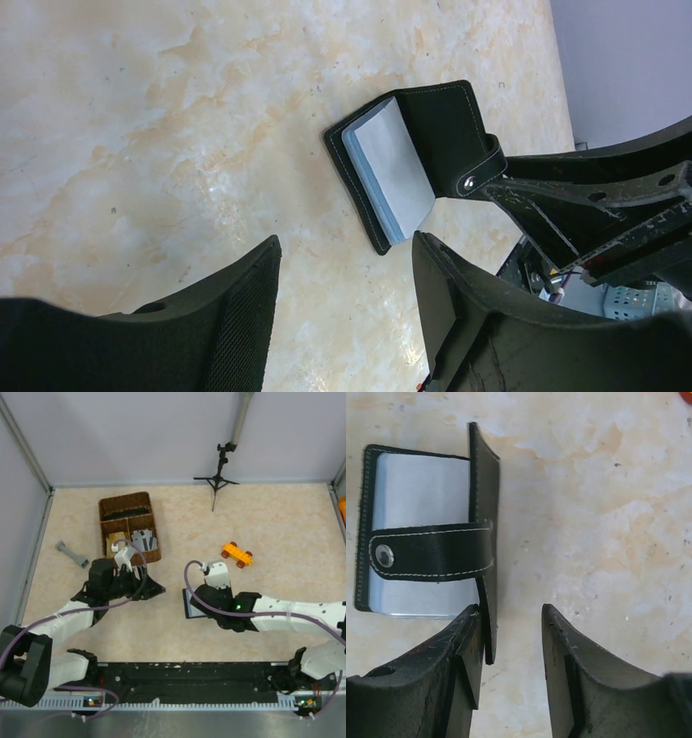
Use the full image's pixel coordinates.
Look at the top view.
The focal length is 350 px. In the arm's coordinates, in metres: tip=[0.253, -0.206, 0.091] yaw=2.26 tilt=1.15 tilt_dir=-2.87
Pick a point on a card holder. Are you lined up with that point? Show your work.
Card holder: at (445, 132)
Where the gripper would land if lowered straight down: (261, 240)
Error right in the picture ≈ 0.118 m
Error up in the picture ≈ 0.079 m
Picture right, in the arm's axes = (cos(yaw), sin(yaw)) = (cos(2.26), sin(2.26)) = (-0.636, 0.772)
Picture up, in the arm's axes = (-sin(yaw), cos(yaw)) = (-0.772, -0.636)
Move = error right × picture right + error up × picture up = 0.118 × (-0.636, 0.772) + 0.079 × (-0.772, -0.636) = (-0.136, 0.041) m
New position = tip + move = (0.253, -0.206) + (-0.136, 0.041) = (0.117, -0.165) m
Distance to move = √((-0.136)² + 0.041²) = 0.142 m
Lined up (within 0.02 m)? 0.142 ≥ 0.02, so no
